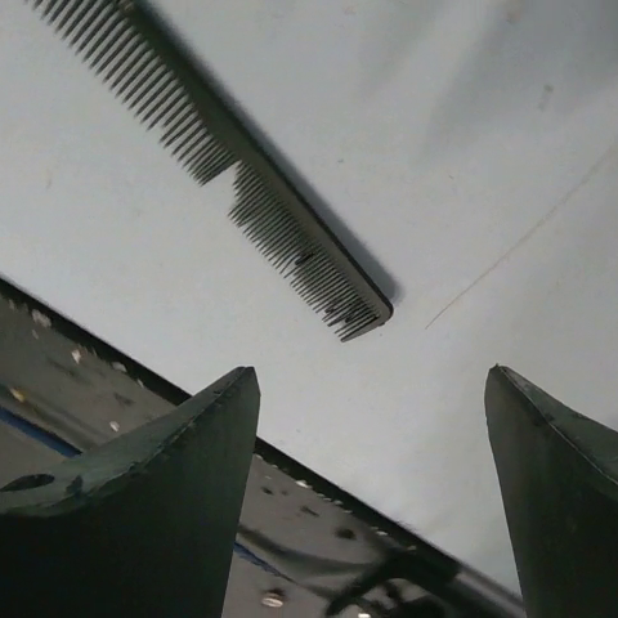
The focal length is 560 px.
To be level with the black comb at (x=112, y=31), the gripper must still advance 10.2 centimeters.
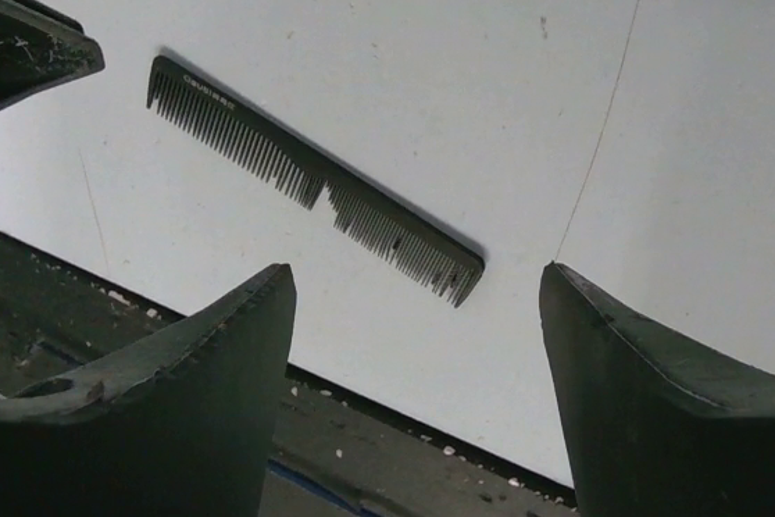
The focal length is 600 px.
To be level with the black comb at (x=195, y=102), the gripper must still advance 13.7 centimeters.
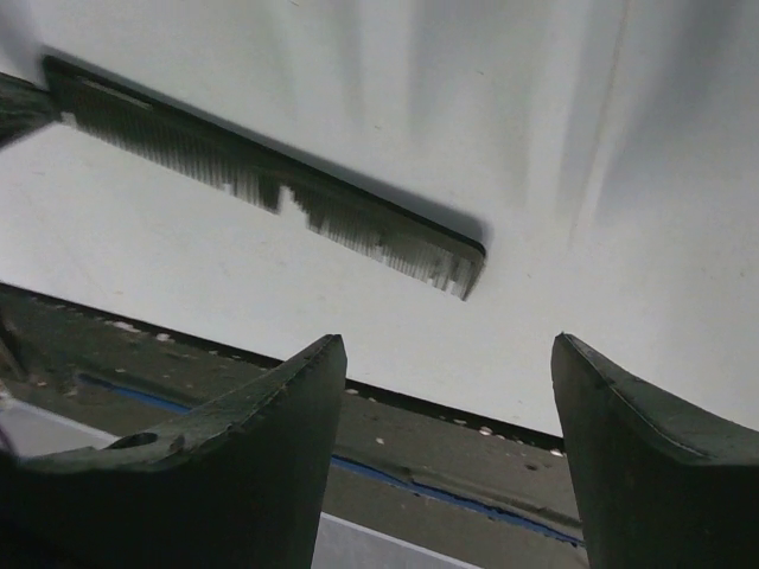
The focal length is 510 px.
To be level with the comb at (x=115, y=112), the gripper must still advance 9.3 centimeters.
